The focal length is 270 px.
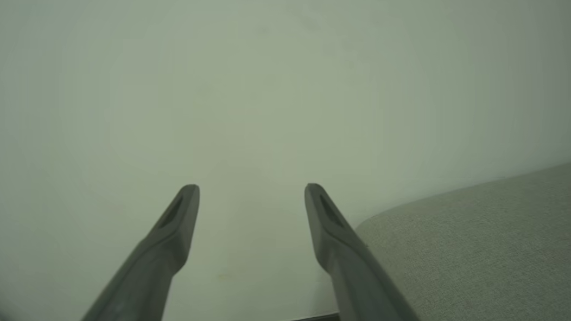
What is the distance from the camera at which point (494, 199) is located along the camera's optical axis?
0.359 metres

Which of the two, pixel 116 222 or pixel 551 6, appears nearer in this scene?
pixel 551 6

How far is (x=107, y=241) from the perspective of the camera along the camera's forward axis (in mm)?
500

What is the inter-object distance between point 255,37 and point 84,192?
41.8cm

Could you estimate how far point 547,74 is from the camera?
401mm

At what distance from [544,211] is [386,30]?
28.9 cm

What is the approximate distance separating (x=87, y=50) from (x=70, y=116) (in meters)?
0.118

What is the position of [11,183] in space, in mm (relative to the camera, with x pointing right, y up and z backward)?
(-530, -43, -454)

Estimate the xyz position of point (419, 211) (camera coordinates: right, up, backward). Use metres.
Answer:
(0.186, -0.072, -0.388)

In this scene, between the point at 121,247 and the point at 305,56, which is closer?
the point at 305,56

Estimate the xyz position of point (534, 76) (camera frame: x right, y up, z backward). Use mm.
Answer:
(357, 122, -403)

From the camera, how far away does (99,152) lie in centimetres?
43.9

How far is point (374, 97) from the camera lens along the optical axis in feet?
1.360

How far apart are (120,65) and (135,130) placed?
105 millimetres

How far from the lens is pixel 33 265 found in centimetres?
51.9

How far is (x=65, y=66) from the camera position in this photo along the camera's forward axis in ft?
1.270

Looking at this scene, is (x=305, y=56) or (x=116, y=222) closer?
(x=305, y=56)

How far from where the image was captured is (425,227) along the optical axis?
35.0 cm

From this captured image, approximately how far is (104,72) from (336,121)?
14.71 inches

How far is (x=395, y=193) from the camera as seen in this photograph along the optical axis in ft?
1.539

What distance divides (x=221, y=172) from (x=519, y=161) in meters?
0.485
